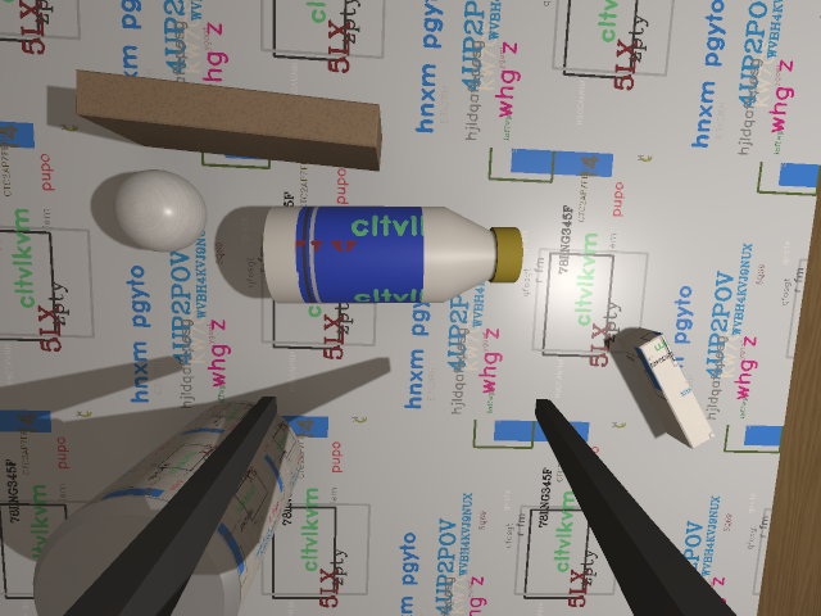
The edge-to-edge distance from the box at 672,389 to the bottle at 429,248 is 3.3 in.
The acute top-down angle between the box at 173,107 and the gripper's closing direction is 5 deg.
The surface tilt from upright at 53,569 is 90 deg.
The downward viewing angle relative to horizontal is 83 deg.
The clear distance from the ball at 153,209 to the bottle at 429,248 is 1.6 in.
